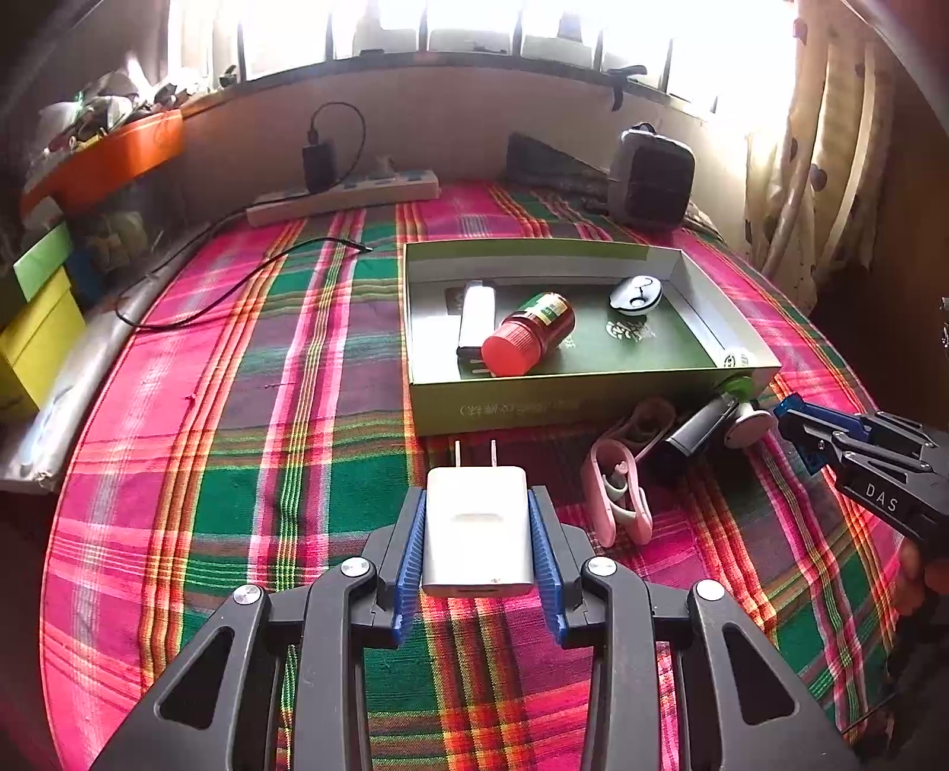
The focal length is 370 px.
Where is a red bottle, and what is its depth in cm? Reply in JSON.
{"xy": [527, 334], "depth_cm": 18.5}
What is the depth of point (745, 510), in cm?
15.2
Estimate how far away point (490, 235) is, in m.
0.333
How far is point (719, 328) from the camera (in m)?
0.241
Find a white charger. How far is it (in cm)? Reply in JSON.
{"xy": [475, 527], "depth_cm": 10.5}
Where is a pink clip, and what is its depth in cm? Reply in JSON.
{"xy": [617, 492], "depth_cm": 14.7}
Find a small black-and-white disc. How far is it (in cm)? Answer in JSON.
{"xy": [634, 294], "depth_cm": 24.5}
